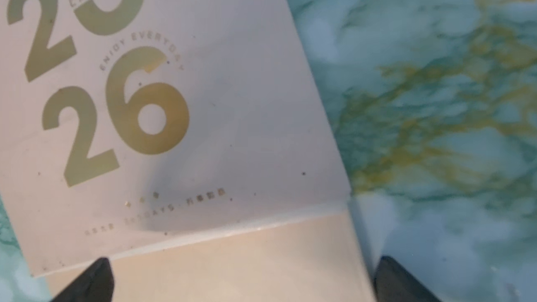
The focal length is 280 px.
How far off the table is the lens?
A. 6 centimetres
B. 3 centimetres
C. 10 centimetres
C
